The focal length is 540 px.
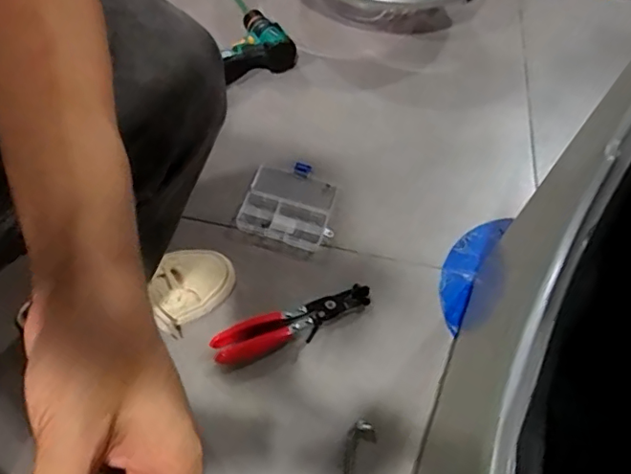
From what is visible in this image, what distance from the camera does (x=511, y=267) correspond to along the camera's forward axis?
78.4 cm

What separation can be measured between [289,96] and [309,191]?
0.216 meters

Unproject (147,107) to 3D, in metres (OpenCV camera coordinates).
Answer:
(-0.106, -0.082, 0.333)

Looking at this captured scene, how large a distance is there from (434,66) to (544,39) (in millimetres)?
266

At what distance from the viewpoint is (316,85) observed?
96.1 cm

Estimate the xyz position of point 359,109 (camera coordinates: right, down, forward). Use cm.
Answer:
(7.6, -21.9, 93.2)

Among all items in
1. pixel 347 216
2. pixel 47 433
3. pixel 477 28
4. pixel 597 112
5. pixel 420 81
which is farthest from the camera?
pixel 477 28

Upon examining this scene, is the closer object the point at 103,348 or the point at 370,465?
the point at 103,348

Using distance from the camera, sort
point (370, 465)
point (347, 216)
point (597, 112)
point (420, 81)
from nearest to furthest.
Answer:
point (597, 112)
point (370, 465)
point (347, 216)
point (420, 81)

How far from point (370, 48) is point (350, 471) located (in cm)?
72.0

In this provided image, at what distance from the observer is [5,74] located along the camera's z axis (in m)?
0.263

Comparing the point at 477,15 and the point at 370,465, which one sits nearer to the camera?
the point at 370,465

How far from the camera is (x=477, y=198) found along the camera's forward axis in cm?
84.7

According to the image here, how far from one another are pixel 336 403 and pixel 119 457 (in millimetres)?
496

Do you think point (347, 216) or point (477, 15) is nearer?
point (347, 216)

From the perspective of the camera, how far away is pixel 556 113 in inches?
38.20

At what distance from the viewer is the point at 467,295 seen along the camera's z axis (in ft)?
2.558

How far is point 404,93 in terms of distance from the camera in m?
0.955

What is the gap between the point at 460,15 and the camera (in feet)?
3.638

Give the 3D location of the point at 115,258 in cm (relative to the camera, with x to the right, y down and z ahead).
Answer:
(-8.4, 0.9, 22.1)

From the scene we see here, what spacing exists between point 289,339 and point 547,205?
0.364 m

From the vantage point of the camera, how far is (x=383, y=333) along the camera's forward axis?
716mm

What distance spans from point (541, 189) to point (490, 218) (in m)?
0.140
